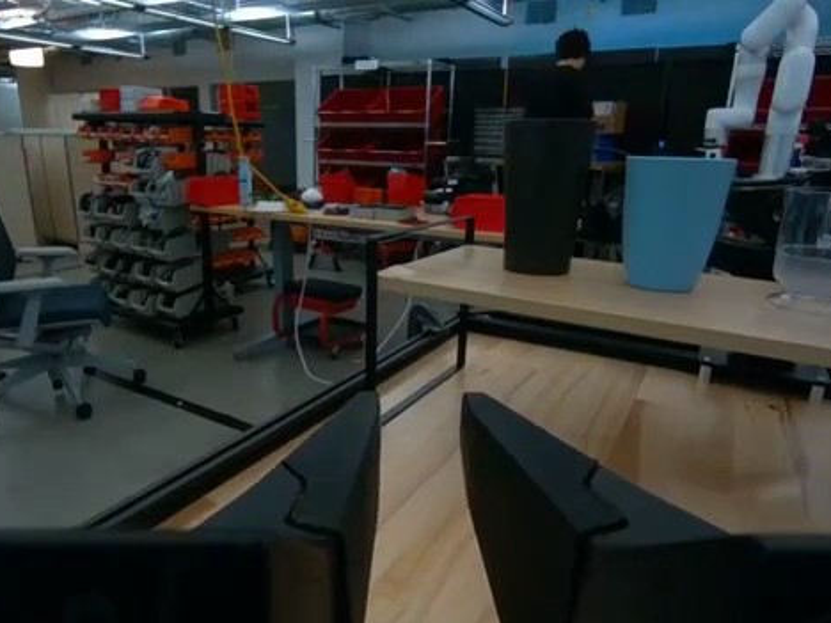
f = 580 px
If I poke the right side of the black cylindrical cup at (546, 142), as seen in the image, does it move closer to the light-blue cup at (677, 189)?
no

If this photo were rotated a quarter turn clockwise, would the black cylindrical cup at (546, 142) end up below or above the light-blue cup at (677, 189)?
above

